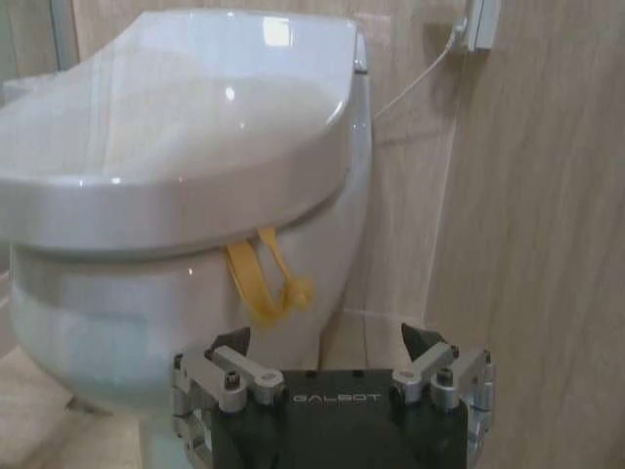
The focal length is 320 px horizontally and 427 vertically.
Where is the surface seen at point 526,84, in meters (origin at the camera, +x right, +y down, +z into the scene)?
(0.325, -0.180, 0.483)

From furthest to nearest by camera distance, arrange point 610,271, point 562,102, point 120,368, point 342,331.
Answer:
point 342,331 → point 562,102 → point 610,271 → point 120,368

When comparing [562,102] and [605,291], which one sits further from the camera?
[562,102]

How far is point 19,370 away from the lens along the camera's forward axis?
1.738 feet

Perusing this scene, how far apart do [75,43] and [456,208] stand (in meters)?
0.977

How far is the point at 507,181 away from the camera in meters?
0.511

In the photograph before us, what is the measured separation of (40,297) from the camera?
210 millimetres

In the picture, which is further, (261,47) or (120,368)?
(261,47)

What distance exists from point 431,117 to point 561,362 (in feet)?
1.710

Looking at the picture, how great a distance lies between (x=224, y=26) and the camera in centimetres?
46.0

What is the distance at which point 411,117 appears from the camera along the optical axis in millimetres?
771

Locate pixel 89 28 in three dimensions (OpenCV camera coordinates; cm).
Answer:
(-56.9, -39.4, 77.4)

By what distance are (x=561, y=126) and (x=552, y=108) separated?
0.032 metres

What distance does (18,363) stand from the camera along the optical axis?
54.5 centimetres

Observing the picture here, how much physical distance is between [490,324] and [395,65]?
0.513 meters

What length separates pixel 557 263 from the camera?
379 mm

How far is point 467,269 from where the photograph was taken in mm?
623

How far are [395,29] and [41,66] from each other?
888mm

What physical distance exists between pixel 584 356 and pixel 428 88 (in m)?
0.570

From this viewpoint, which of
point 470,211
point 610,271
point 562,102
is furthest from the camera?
point 470,211

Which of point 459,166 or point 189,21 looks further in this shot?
point 459,166

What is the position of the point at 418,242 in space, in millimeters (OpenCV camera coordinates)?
(261, 7, 808)

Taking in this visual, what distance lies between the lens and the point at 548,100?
1.406 feet
